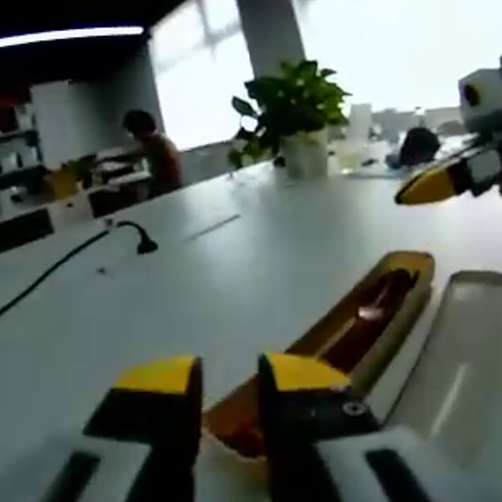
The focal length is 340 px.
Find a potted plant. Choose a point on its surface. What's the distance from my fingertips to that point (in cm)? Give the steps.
Where the fingertips would meet: pixel (226, 338), depth: about 12.4 cm
Potted plant: pixel (297, 101), depth: about 100.5 cm
Forward = object depth - fingertip depth = 100.5 - 12.4 = 88.1 cm
Right of the fingertips: about 20.0 cm
Down from the fingertips: about -38.0 cm
Distance = sqrt(forward^2 + right^2 + down^2) = sqrt(88.1^2 + 20.0^2 + (-38.0)^2) = 98.0 cm
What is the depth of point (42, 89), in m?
4.22
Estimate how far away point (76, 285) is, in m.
0.46
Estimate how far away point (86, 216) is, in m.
2.74
